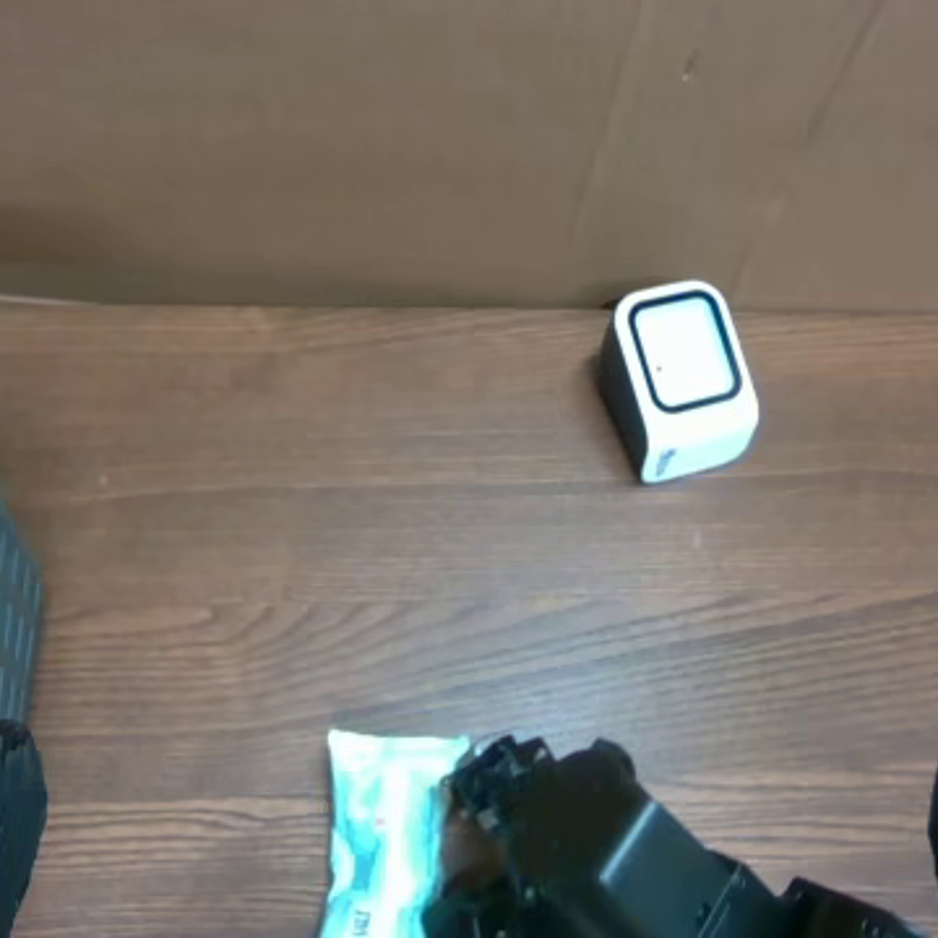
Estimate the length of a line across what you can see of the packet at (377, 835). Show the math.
Actual size: about 6.5 cm
Opposite edges: (333, 833), (442, 838)
Size in pixels = sqrt((442 - 333)^2 + (838 - 833)^2) = 109 px
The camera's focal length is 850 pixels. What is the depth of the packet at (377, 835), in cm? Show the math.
Depth = focal length * actual size / size in pixels = 850 * 6.5 / 109 = 50.7 cm
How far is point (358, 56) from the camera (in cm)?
50.8
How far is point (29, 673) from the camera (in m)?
0.516
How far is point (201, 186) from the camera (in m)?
0.595
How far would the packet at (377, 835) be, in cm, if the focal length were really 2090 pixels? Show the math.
Depth = focal length * actual size / size in pixels = 2090 * 6.5 / 109 = 124.6 cm
